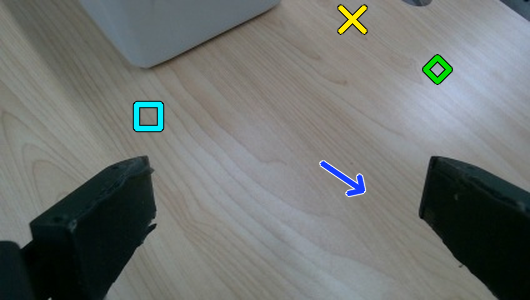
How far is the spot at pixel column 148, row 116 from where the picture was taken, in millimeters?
About 202 mm.
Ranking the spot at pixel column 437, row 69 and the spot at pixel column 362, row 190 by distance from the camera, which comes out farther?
The spot at pixel column 437, row 69.
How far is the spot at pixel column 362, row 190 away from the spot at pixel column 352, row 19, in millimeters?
About 177 mm.
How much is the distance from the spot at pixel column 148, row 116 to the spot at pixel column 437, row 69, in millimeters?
About 268 mm.
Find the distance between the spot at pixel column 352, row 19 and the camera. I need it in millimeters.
About 272 mm.
